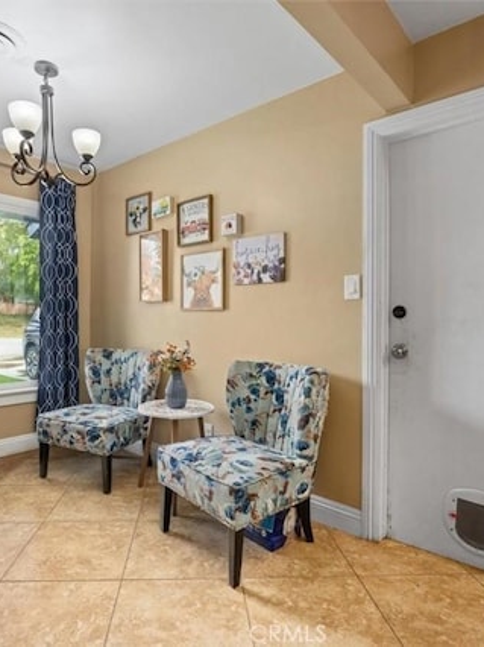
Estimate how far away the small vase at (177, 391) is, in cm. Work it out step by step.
Endpoints: (176, 368), (176, 409)
Physical span ≈ 25.7 cm
Span in the image = 409 − 368 = 41 px
Focal length ≈ 400 px
Distance from the camera = focal length × physical span / span in the image = 400 × 25.7 / 41 = 250.7 cm
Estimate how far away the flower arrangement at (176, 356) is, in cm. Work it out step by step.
Endpoints: (152, 357), (194, 357)
Physical span ≈ 27.0 cm
Span in the image = 194 − 152 = 42 px
Distance from the camera = focal length × physical span / span in the image = 400 × 27.0 / 42 = 257.1 cm
